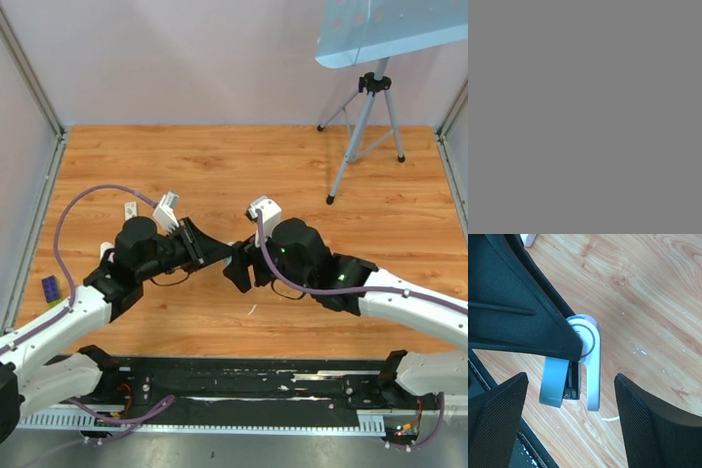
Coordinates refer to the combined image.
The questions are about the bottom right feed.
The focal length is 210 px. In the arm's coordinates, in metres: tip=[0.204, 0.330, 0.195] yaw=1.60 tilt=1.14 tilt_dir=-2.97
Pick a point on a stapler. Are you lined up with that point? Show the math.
Stapler: pixel (556, 380)
Going straight down, the gripper lands at: (570, 377)
Gap right in the picture ~ -0.004 m
Gap up in the picture ~ -0.004 m
Picture right, in the arm's axes = (cos(yaw), sin(yaw)) = (cos(1.60), sin(1.60)) = (-0.029, 1.000)
Picture up, in the arm's axes = (-sin(yaw), cos(yaw)) = (-1.000, -0.029)
Move = gap right * picture right + gap up * picture up = -0.004 * (-0.029, 1.000) + (-0.004) * (-1.000, -0.029) = (0.004, -0.004) m
Goal = tip + move = (0.204, 0.330) + (0.004, -0.004) = (0.208, 0.326) m
Distance to move = sqrt(0.004**2 + (-0.004)**2) = 0.006 m
Lined up (within 0.02 m)? 0.006 < 0.02, so yes
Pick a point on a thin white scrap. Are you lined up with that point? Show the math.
Thin white scrap: pixel (611, 419)
Going straight down, the gripper lands at: (570, 377)
Gap right in the picture ~ 0.003 m
Gap up in the picture ~ -0.040 m
Picture right, in the arm's axes = (cos(yaw), sin(yaw)) = (cos(1.60), sin(1.60)) = (-0.029, 1.000)
Picture up, in the arm's axes = (-sin(yaw), cos(yaw)) = (-1.000, -0.029)
Move = gap right * picture right + gap up * picture up = 0.003 * (-0.029, 1.000) + (-0.040) * (-1.000, -0.029) = (0.040, 0.004) m
Goal = tip + move = (0.204, 0.330) + (0.040, 0.004) = (0.244, 0.334) m
Distance to move = sqrt(0.040**2 + 0.004**2) = 0.040 m
Lined up (within 0.02 m)? 0.040 >= 0.02, so no
